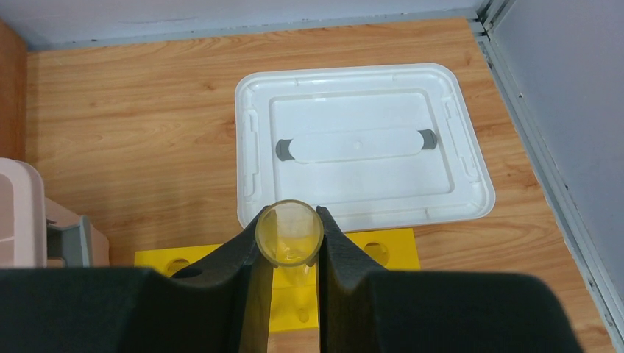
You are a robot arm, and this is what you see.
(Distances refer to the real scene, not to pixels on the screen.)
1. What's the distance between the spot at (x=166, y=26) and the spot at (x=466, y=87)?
Roughly 43.2 cm in a straight line.
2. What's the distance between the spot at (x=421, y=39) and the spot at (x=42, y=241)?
Roughly 49.8 cm in a straight line.
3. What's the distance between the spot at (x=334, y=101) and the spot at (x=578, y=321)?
Roughly 40.4 cm in a straight line.
